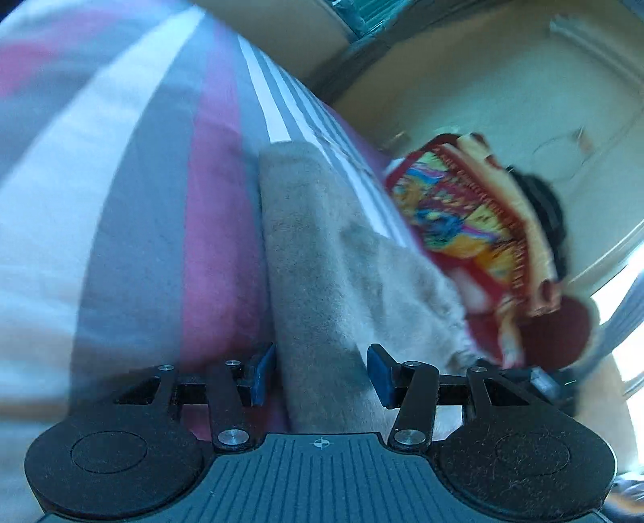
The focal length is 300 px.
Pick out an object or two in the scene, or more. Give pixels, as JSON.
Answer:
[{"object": "striped bed", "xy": [141, 225]}, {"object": "beige pants", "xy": [318, 258]}]

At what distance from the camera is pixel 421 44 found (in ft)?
5.017

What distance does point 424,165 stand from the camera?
96.8 centimetres

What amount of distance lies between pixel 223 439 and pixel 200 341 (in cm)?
8.2

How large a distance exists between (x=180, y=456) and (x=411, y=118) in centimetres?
213.7

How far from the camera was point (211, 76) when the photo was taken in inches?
12.63

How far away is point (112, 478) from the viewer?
3.9 cm

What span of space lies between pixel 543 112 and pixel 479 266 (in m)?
1.302

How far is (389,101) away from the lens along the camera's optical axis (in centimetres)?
190.0

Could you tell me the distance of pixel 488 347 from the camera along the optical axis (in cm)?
75.4

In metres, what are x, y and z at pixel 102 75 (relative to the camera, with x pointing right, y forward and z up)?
(-0.182, 0.155, 0.171)

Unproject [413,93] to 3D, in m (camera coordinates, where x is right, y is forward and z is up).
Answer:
(0.664, 1.779, 1.341)

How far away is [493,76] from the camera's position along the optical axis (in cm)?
139.0

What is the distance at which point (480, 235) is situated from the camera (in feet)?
2.582

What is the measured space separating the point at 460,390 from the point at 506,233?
0.854 meters

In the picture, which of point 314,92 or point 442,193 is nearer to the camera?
point 442,193

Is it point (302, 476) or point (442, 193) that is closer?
point (302, 476)

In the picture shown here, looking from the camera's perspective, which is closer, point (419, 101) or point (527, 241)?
point (527, 241)
